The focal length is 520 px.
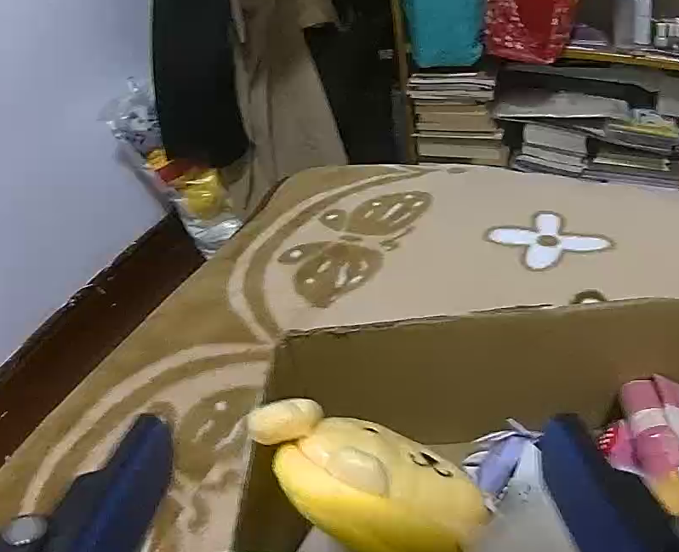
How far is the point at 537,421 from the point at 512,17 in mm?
857

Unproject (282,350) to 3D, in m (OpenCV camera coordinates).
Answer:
(-0.026, 0.035, 0.243)

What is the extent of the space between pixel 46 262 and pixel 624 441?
3.755ft

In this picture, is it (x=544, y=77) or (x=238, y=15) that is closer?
(x=238, y=15)

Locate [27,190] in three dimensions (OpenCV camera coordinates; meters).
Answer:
(-0.659, -0.179, 0.959)

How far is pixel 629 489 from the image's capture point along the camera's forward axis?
0.250 feet

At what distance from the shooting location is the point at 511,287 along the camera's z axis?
0.406 metres

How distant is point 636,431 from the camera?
22.1 cm

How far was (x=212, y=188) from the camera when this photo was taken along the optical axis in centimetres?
116.0

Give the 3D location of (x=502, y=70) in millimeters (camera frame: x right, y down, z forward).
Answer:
(361, -462, 1073)

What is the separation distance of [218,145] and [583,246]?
852mm

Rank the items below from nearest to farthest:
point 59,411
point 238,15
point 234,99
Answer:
point 59,411 → point 238,15 → point 234,99

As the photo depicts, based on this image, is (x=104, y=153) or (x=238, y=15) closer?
(x=238, y=15)

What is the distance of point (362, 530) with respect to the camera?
0.153 meters

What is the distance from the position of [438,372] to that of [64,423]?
307 millimetres

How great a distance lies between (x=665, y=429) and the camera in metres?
0.209

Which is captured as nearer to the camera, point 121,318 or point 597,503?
point 597,503

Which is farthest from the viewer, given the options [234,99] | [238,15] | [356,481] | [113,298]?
[113,298]

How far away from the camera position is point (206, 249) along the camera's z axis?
4.180 feet

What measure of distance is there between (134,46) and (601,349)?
3.923ft

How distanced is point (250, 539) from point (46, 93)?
107.4 centimetres

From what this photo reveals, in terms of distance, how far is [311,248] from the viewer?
515 mm

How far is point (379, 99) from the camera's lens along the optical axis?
46.70 inches
